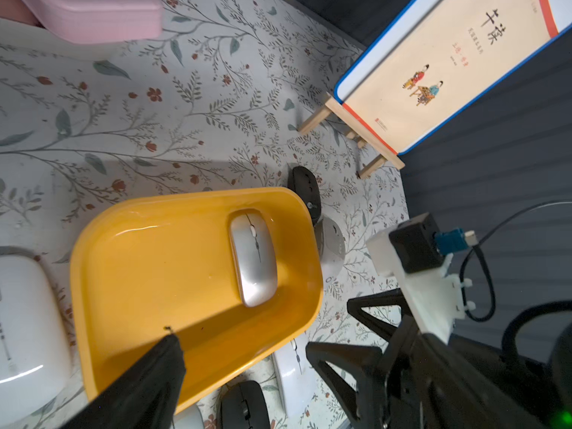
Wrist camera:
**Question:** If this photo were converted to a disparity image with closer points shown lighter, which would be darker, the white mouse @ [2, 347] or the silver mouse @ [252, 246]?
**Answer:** The silver mouse.

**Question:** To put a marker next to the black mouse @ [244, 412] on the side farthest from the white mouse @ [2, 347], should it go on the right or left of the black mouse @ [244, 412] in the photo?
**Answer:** Right.

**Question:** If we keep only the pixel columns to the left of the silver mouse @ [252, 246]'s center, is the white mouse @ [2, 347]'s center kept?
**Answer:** Yes.

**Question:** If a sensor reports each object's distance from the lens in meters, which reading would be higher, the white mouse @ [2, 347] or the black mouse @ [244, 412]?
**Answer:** The black mouse.

